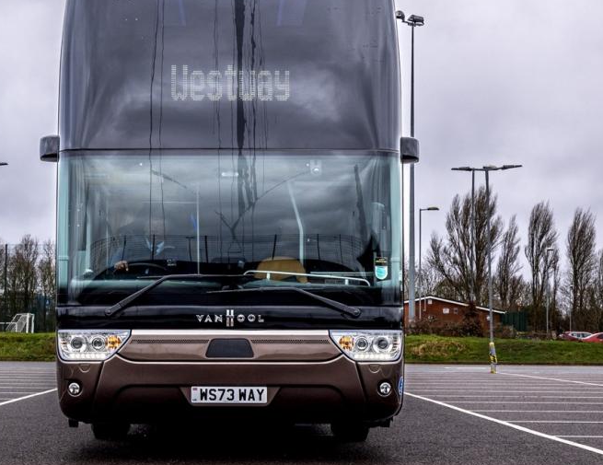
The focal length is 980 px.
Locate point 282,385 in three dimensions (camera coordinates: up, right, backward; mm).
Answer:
(-1162, -151, -7542)

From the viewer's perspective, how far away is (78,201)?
7.58 m

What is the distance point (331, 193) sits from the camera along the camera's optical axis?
7.74 metres

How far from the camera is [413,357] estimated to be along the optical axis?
34591 mm

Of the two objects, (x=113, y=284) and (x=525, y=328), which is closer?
(x=113, y=284)

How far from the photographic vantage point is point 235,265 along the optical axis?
7591mm

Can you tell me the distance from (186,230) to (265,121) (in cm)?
108

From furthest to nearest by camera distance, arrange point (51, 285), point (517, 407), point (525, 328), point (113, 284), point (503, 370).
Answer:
1. point (525, 328)
2. point (51, 285)
3. point (503, 370)
4. point (517, 407)
5. point (113, 284)

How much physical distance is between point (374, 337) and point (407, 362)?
90.3 feet

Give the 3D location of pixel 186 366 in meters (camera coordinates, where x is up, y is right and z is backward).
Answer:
(-1.02, -0.88, -7.49)

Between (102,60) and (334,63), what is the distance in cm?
186

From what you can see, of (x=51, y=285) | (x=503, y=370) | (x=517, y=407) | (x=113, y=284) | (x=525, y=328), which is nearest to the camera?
(x=113, y=284)

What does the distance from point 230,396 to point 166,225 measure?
4.60 feet

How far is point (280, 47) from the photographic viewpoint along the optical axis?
7934mm

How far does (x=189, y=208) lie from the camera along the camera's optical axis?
25.0 ft

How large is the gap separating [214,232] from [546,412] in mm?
7495

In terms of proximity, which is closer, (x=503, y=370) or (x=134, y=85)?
(x=134, y=85)

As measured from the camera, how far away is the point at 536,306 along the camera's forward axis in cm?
7664

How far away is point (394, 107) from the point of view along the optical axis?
26.0 ft

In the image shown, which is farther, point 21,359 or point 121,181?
point 21,359

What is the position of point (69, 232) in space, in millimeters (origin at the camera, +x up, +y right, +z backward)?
(-1, -1798, -7516)

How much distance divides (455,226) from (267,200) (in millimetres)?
59237

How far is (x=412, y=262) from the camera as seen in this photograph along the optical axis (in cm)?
3383
